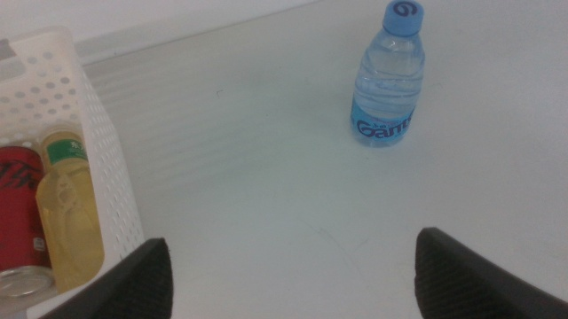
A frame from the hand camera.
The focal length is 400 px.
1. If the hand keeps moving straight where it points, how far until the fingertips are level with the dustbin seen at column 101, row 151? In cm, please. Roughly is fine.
About 21 centimeters along the axis.
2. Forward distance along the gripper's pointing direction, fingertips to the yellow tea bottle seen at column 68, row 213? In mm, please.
Around 205 millimeters forward.
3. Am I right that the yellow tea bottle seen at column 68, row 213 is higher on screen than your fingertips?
Yes.
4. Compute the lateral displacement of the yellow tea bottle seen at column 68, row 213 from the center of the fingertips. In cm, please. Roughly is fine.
Estimate: 19 centimeters to the left.
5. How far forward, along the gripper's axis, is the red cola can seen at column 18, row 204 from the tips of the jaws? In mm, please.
212 millimeters.
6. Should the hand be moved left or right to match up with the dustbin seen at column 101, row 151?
Confirmed: left.
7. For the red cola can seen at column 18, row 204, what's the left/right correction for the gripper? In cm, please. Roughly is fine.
Roughly 23 centimeters to the left.
